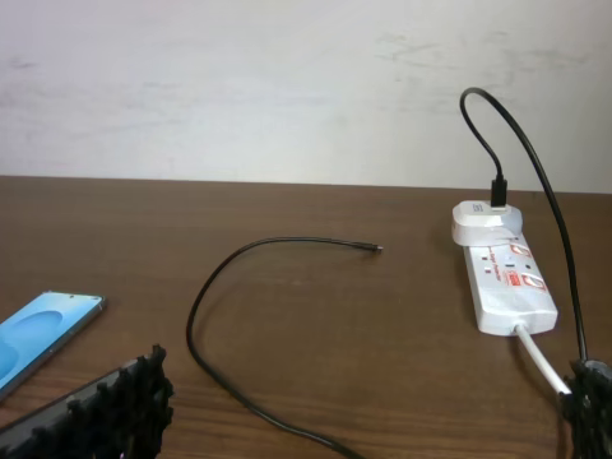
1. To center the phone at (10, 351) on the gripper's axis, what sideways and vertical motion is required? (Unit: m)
0.283 meters to the left; 0.150 meters down
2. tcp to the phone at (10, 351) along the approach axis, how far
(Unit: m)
About 0.179 meters
